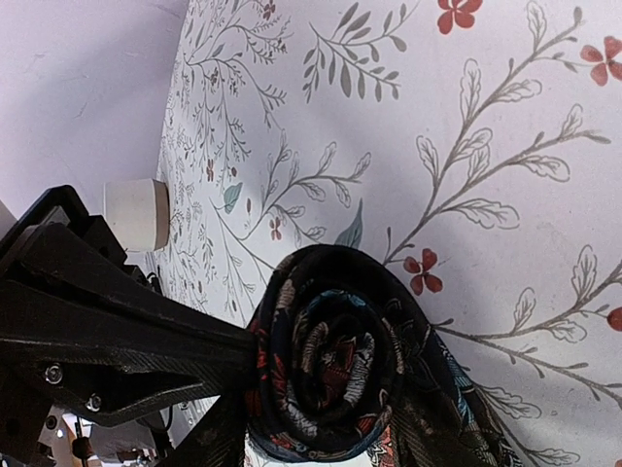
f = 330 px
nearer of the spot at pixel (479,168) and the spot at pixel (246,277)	The spot at pixel (479,168).
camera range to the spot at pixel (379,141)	105 millimeters.
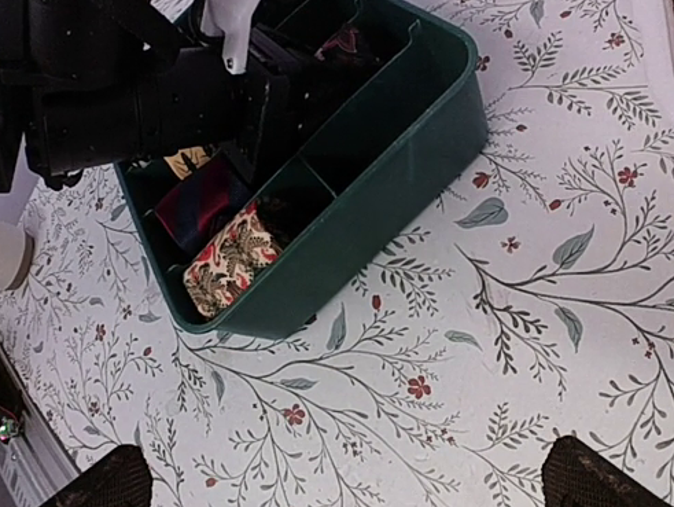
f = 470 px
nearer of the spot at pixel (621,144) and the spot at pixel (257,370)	The spot at pixel (621,144).
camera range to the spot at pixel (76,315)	460 millimeters.
